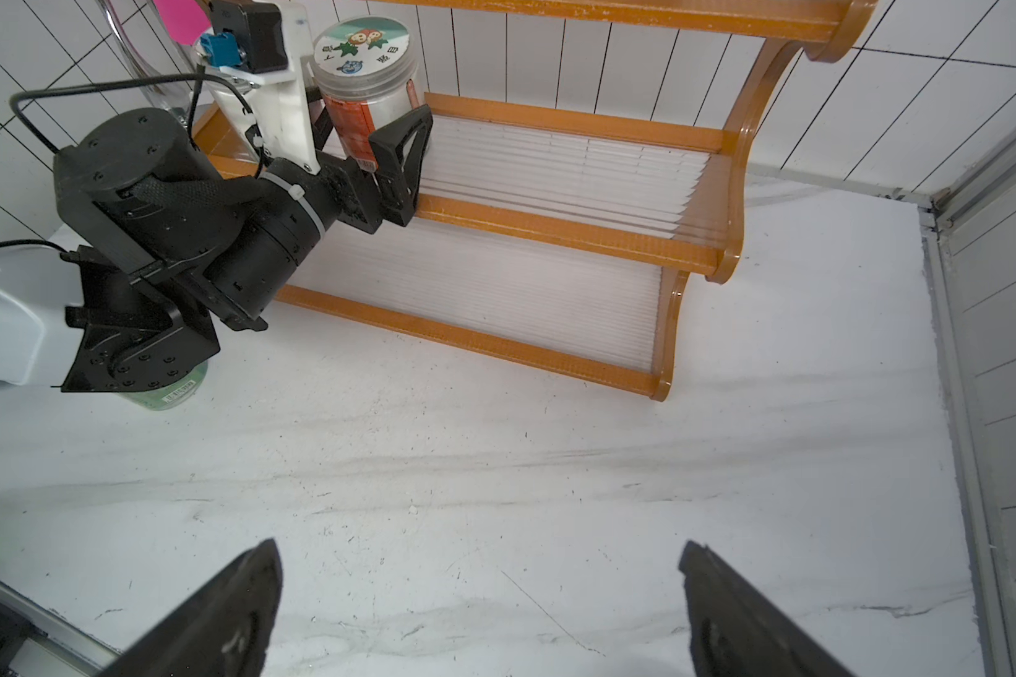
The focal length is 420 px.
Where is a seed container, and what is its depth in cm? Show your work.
Position in the image: (362, 85)
Edges: (327, 108), (414, 73)
Span in the image = √((414 - 327)² + (108 - 73)²) = 94 px
True span ≈ 7.1 cm
Depth = focal length · true span / span in the image = 420 · 7.1 / 94 = 31.7 cm
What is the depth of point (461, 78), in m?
0.633
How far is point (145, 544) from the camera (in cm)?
39.9
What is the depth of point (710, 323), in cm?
45.9
